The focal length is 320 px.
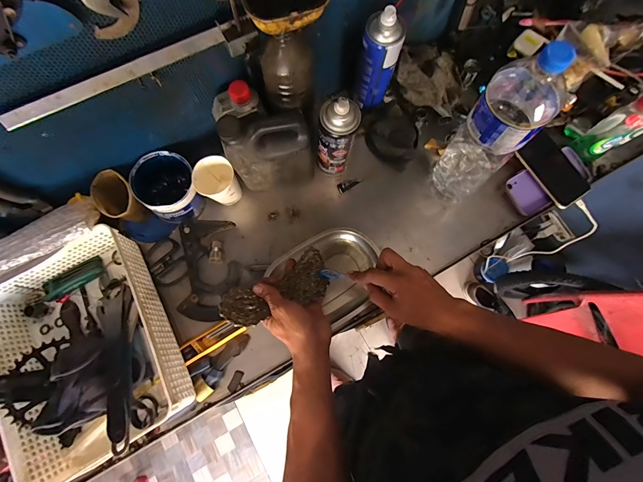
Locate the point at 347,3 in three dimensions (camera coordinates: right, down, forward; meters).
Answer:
(0.041, -0.370, 0.491)

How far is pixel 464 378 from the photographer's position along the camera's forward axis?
38.0cm

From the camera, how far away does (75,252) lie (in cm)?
53.8

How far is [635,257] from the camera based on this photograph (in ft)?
3.114

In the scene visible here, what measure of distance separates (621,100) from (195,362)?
0.960m

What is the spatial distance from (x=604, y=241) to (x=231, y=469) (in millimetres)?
1584

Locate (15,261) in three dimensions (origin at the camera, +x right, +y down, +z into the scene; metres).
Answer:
(-0.456, 0.031, 0.472)

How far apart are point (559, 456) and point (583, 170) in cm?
57.8

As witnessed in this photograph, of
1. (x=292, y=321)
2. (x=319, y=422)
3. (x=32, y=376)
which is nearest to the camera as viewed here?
(x=319, y=422)

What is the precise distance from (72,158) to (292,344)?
1.428 feet

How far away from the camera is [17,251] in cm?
46.3

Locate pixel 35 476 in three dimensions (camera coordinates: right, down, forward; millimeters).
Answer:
(-414, 341, 457)

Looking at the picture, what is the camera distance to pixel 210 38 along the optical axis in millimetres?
400

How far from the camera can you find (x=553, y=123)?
618 millimetres

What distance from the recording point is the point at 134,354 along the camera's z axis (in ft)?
1.663

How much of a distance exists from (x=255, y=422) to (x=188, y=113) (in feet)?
4.102

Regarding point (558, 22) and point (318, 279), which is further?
point (558, 22)

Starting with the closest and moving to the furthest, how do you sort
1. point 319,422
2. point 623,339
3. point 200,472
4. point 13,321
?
point 319,422 < point 13,321 < point 623,339 < point 200,472

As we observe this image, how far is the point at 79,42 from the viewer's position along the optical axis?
0.348m

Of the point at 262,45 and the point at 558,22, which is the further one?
the point at 558,22

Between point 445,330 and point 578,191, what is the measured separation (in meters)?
0.395

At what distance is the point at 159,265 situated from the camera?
1.945 ft

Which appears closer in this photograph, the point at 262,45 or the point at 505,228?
the point at 262,45
